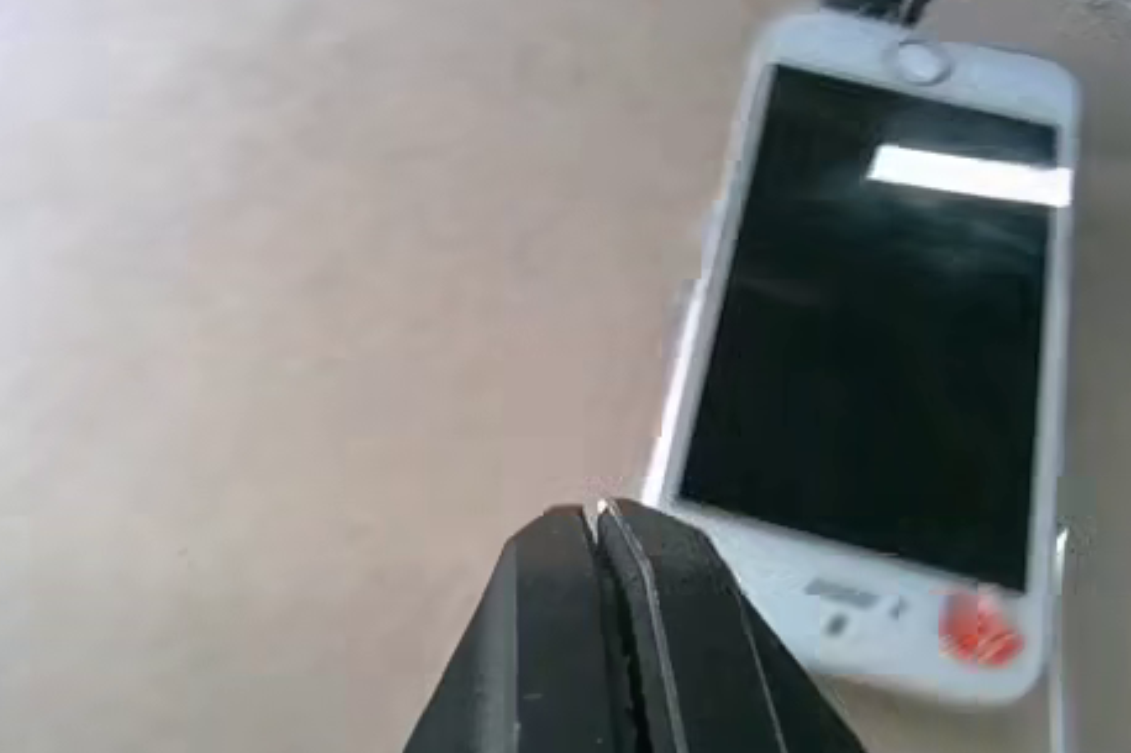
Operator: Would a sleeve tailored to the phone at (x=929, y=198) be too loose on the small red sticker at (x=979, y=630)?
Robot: yes
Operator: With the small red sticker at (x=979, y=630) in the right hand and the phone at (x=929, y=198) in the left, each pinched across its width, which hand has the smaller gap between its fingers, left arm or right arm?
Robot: right arm
